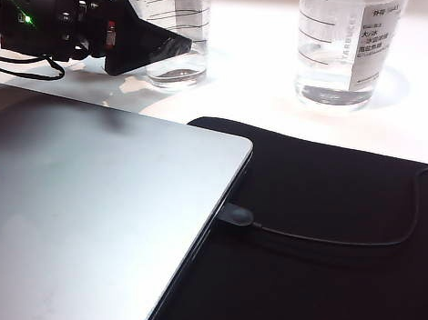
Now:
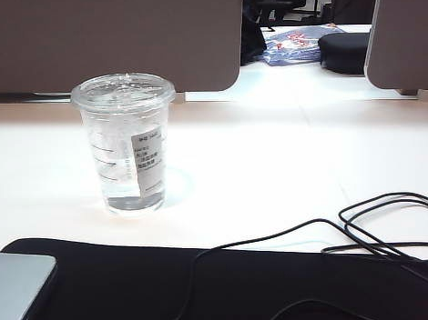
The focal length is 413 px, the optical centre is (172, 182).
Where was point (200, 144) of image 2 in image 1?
[415, 39]
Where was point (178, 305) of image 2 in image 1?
[401, 223]
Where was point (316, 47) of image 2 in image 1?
out of view
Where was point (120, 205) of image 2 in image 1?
[316, 96]
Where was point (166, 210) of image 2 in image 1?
[371, 111]
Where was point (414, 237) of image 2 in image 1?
out of view
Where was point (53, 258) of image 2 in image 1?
[250, 142]
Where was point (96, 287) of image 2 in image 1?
[293, 183]
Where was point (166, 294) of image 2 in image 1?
[383, 207]
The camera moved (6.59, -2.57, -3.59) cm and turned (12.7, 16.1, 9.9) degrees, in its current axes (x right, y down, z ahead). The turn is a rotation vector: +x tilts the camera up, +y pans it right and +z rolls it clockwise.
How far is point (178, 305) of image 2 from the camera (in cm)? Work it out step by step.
Match in image 1: (401, 223)
Lens distortion: small
With the camera's turn undone = (401, 223) rotated by (-12.7, -16.1, -9.9) degrees = (283, 281)
Shift in x = 283 - 178 = 105 px
Pixels from centre = 283 - 172 = 111 px
Depth = (focal length * move right - pixels from centre * move ahead) / shift = (413 * 6.59 - 111 * (-3.59)) / 105 = (2721.67 - (-398.49)) / 105 = 3120.16 / 105 = 29.7 cm
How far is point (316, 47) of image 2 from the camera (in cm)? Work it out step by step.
Match in image 1: out of view, so can't triangulate
Depth ~ 91.5 cm
